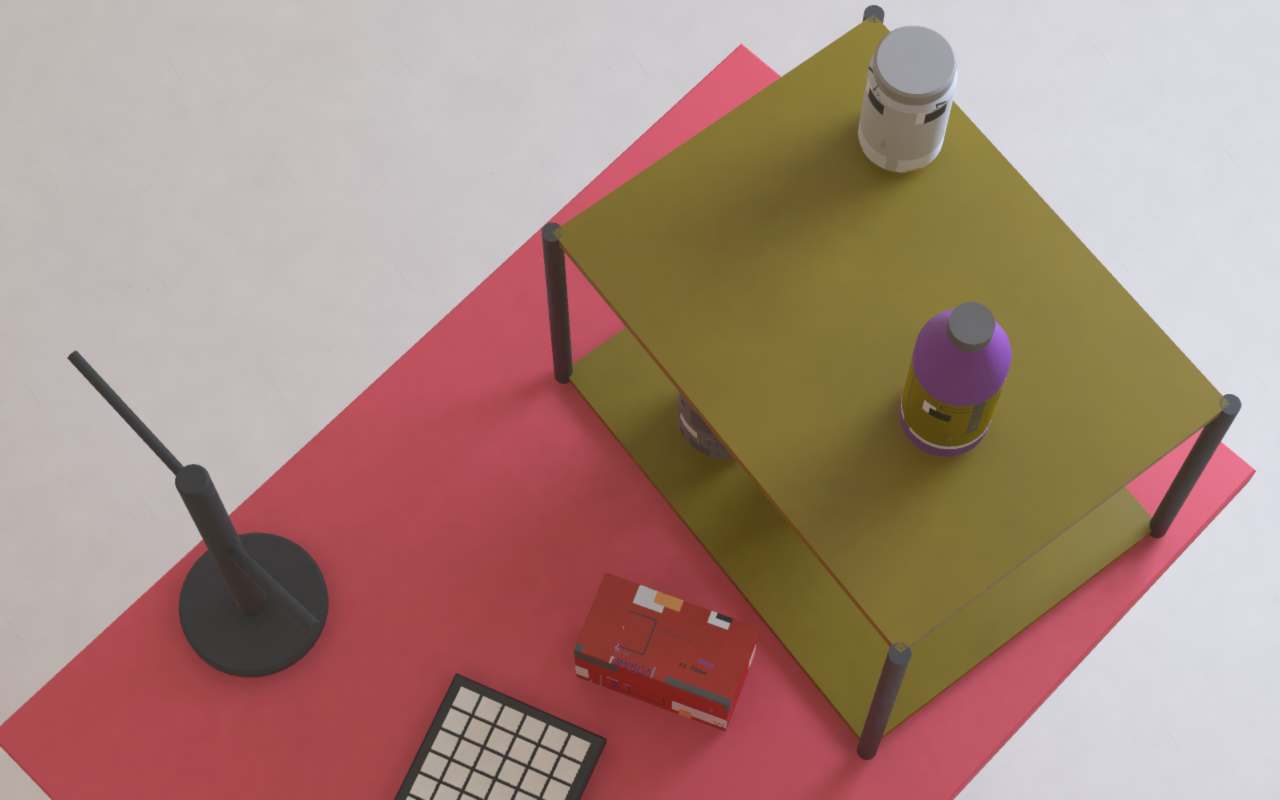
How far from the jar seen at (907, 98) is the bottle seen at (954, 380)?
0.22 meters
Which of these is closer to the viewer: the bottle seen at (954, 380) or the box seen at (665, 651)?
The bottle
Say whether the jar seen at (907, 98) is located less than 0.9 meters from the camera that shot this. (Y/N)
N
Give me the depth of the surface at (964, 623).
1.96 meters
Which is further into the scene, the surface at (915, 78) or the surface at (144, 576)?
The surface at (144, 576)
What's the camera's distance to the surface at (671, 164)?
1.82 meters
